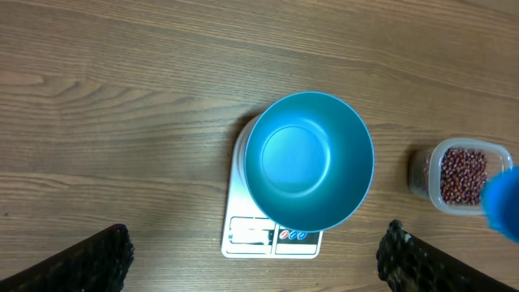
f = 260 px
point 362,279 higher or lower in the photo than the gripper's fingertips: Lower
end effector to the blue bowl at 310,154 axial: 11 in
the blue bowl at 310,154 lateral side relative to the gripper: Right
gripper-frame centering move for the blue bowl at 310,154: Right: 3 in, down: 4 in
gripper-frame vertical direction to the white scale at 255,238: Down
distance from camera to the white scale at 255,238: 15 in
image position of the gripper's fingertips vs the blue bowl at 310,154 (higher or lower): Lower
